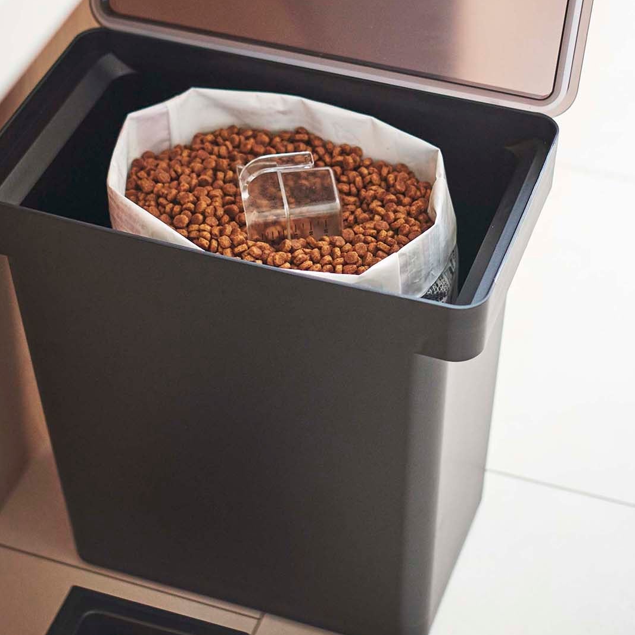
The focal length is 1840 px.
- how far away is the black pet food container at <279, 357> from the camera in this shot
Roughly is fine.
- around 1.4 m
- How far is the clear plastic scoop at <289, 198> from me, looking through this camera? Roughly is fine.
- around 1.4 m
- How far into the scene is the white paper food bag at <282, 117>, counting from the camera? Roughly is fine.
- around 1.5 m
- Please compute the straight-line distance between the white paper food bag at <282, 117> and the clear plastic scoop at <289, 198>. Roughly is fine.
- around 0.1 m
